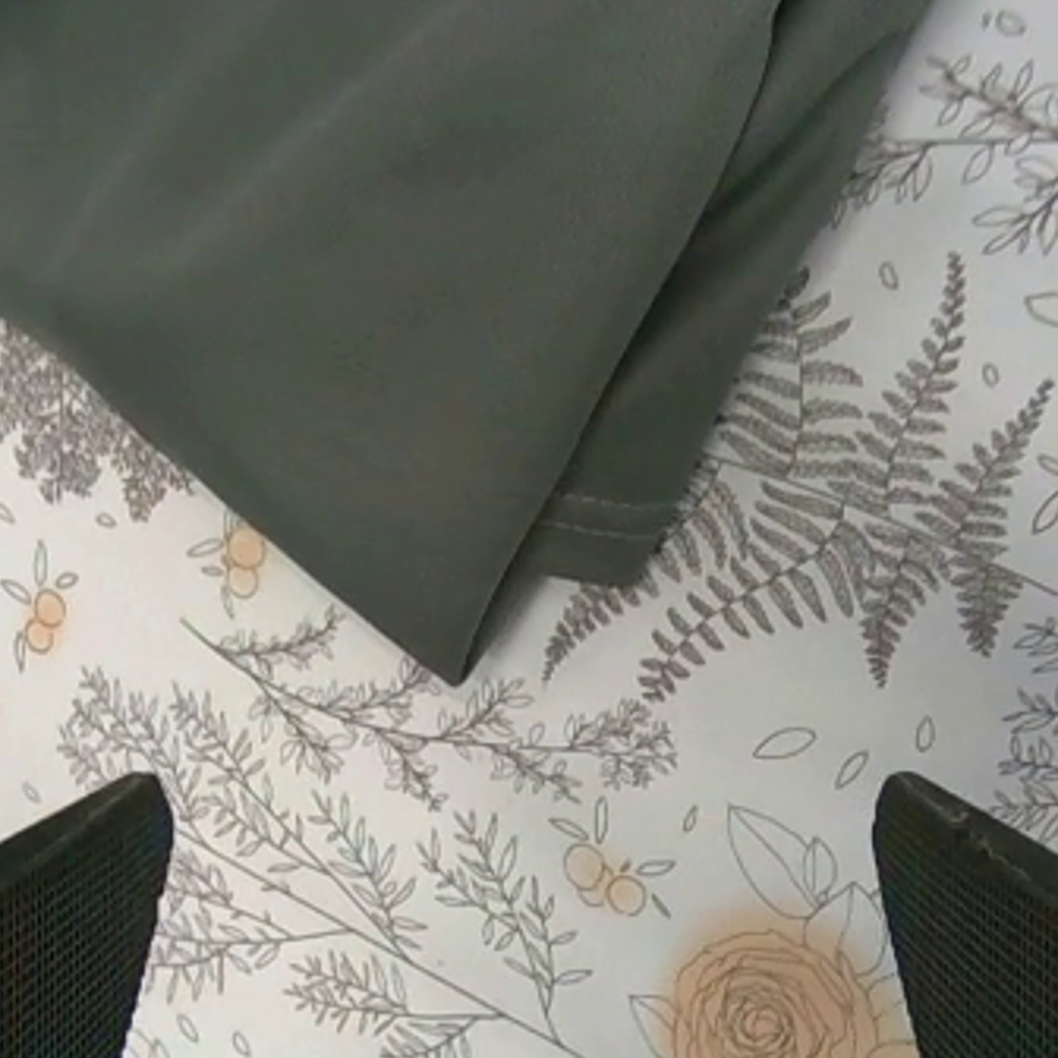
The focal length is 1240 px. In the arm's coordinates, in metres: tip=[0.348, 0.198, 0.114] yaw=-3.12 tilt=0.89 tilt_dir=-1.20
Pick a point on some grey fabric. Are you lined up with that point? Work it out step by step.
Grey fabric: at (414, 190)
Spot straight below the gripper: (727, 716)
Gap right in the image ≈ -0.053 m
Gap up in the image ≈ 0.100 m
Image right, in the arm's axes = (cos(yaw), sin(yaw)) = (cos(-3.12), sin(-3.12)) = (-1.000, -0.022)
Image up, in the arm's axes = (-sin(yaw), cos(yaw)) = (0.022, -1.000)
Move = gap right × image right + gap up × image up = -0.053 × (-1.000, -0.022) + 0.100 × (0.022, -1.000) = (0.055, -0.099) m
Target = tip + move = (0.348, 0.198) + (0.055, -0.099) = (0.403, 0.099) m
Distance to move = √(0.055² + (-0.099)²) = 0.113 m
Lined up (within 0.02 m)? 0.113 ≥ 0.02, so no
